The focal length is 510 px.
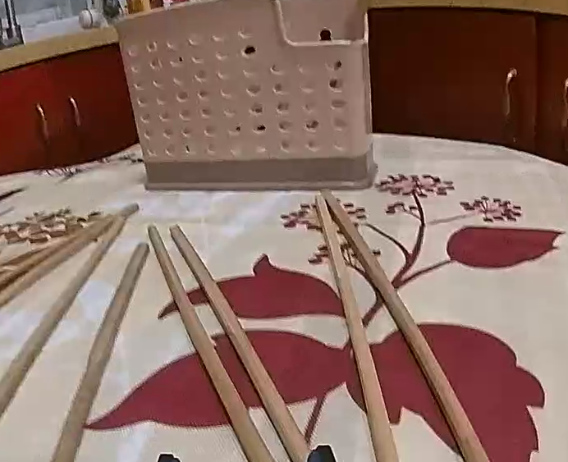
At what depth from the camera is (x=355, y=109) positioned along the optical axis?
341 millimetres

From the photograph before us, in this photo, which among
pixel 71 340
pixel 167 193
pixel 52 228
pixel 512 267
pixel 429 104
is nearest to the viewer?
pixel 71 340

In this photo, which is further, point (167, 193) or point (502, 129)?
point (502, 129)

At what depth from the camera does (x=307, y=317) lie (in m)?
0.209

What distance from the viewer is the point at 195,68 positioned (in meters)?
0.351

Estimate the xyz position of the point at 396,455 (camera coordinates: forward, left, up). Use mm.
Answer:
(132, -33, -63)

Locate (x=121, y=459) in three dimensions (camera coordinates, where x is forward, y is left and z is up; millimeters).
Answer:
(139, 51, -70)

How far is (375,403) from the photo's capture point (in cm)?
15.3

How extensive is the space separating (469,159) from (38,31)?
4.428 ft

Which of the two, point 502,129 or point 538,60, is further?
point 502,129

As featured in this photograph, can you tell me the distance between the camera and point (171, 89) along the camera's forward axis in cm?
36.4

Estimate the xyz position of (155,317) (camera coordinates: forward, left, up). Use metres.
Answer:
(0.219, 0.058, -0.038)

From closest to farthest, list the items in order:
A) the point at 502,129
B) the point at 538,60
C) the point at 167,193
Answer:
the point at 167,193
the point at 538,60
the point at 502,129

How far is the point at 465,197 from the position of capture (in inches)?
13.13

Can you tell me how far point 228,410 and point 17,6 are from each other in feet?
5.466

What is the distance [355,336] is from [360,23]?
0.252 m

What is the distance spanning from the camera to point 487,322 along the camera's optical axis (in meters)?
0.194

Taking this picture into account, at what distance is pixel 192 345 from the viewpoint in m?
0.196

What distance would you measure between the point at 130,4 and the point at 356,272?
1.362 m

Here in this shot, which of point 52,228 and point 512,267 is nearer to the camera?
point 512,267

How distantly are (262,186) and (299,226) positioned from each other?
0.255ft

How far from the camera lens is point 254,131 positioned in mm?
359

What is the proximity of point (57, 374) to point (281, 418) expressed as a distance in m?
0.097
